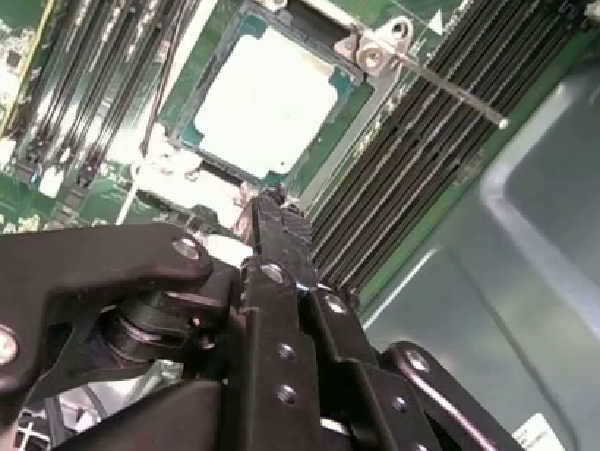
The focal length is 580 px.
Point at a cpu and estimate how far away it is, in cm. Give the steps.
Location: (265, 100)
Edges: (236, 168), (302, 47)
Span in pixels = sqrt((302 - 236)**2 + (168 - 47)**2) = 138 px
Physical span ~ 5.0 cm
Distance from the camera = focal length * physical span / span in pixels = 580 * 5.0 / 138 = 21.0 cm
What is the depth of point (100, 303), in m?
0.10
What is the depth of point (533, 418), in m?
0.16
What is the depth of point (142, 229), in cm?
11.1
